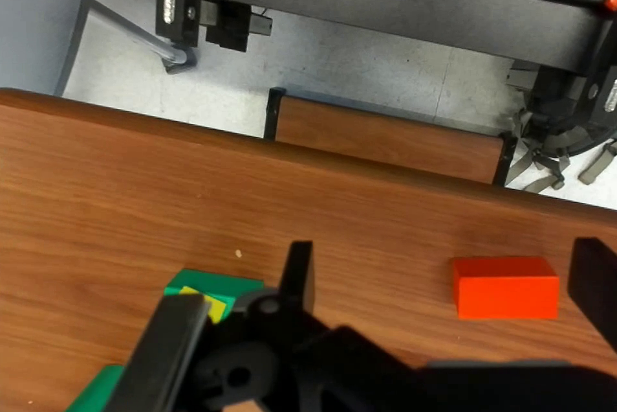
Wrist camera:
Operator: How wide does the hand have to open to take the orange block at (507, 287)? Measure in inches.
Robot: 1.6 in
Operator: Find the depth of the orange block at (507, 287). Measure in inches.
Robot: 12.0 in
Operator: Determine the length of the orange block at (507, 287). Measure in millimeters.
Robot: 66 mm
